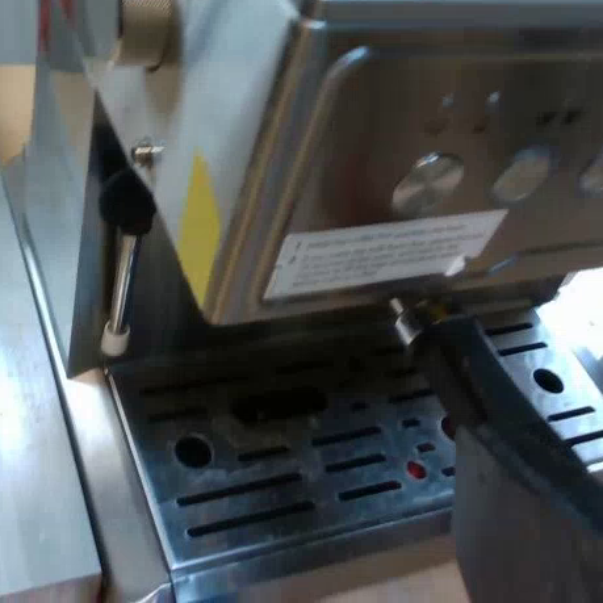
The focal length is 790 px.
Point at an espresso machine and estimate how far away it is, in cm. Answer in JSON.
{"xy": [306, 195], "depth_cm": 19.2}
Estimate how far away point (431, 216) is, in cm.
21.4
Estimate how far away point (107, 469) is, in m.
0.380
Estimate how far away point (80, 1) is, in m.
0.281
